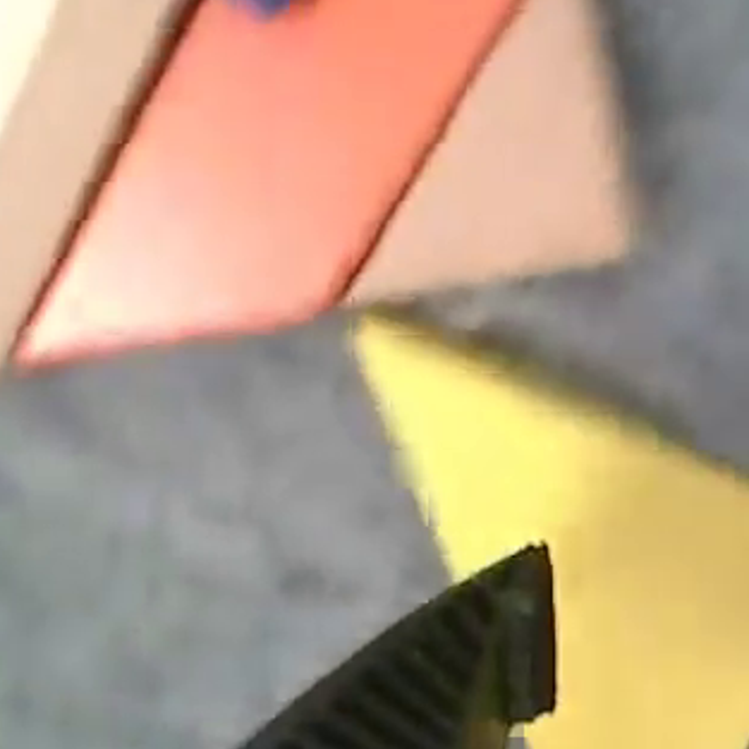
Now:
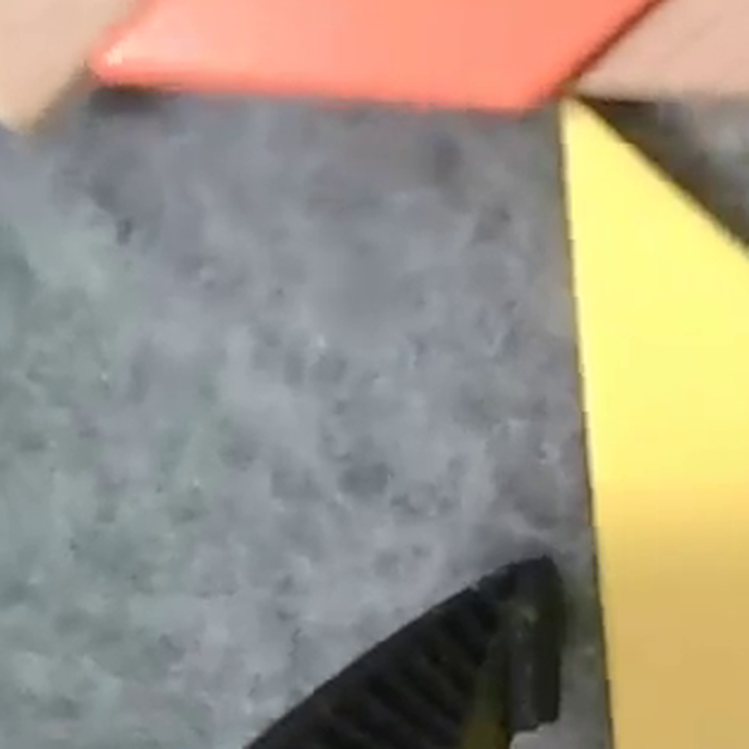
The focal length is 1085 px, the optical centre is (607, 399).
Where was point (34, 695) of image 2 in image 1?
out of view
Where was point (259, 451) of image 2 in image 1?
[217, 580]
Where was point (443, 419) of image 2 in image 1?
[344, 531]
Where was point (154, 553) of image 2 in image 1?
[160, 671]
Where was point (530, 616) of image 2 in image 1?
on the gripper
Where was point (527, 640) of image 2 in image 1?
on the gripper
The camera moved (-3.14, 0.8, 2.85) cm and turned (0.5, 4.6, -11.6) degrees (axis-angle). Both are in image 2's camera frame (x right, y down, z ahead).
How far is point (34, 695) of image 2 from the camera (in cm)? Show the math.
Same point in image 1: out of view, so can't triangulate
Depth by eye ~ 12.3 cm
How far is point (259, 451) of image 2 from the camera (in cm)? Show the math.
Same point in image 1: (217, 580)
Lens distortion: small
Without the rotation = (217, 580) rotated by (-0.5, -4.6, 11.6) degrees = (85, 502)
Parallax in x = 85 - 259 = -174 px
Pixels from centre = 85 - 607 = -522 px
Depth = (focal length * move right - pixels from centre * move ahead) / parallax = (1085 * (-3.14) - (-522) * 2.85) / (-174) = (-3406.9 - (-1487.7)) / (-174) = -1919.2 / (-174) = 11.0 cm
